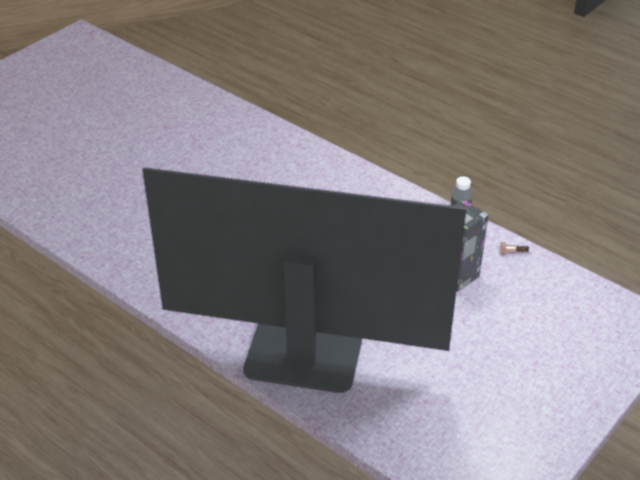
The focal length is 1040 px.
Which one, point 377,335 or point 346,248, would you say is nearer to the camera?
point 346,248

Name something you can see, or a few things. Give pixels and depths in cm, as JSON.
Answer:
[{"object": "bolt", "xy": [512, 248], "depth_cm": 231.5}]

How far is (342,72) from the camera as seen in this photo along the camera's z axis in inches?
162.32

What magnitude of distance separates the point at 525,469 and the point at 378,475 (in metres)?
0.267

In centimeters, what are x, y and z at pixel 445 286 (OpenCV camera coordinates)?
(22.8, 8.4, 189.6)

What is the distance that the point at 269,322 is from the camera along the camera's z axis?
6.735 feet

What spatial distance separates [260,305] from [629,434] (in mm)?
1283

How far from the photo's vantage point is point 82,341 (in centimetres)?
305.2

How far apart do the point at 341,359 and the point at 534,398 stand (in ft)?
1.257

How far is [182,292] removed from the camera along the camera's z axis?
2.045 m

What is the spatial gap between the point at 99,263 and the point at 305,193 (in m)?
0.686

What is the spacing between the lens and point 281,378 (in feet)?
6.709

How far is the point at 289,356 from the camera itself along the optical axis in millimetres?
2067

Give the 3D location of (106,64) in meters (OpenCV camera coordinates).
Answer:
(-0.595, -0.489, 2.911)

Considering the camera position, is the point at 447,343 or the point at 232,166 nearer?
the point at 447,343

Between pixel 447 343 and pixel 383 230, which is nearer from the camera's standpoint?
pixel 383 230

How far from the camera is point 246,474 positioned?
270.4 centimetres

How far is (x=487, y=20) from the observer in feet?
14.510
